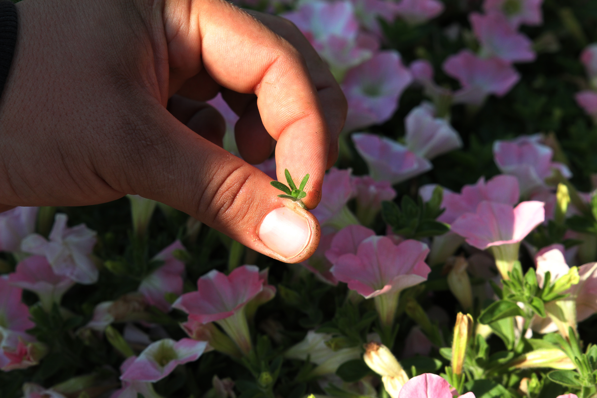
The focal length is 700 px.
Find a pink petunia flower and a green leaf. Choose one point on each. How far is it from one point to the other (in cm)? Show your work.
Pink petunia flower: at (377, 266), depth: about 33.5 cm
Green leaf: at (499, 311), depth: about 33.1 cm
Gap in the image plane: about 6.1 cm
Depth gap = 33.5 - 33.1 = 0.4 cm
Total distance = sqrt(gap in the image plane^2 + depth gap^2) = sqrt(6.1^2 + 0.4^2) = 6.1 cm
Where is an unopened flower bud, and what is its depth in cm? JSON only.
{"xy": [461, 341], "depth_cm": 31.0}
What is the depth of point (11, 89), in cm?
28.2
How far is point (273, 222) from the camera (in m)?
0.287
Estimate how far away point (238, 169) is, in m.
0.288
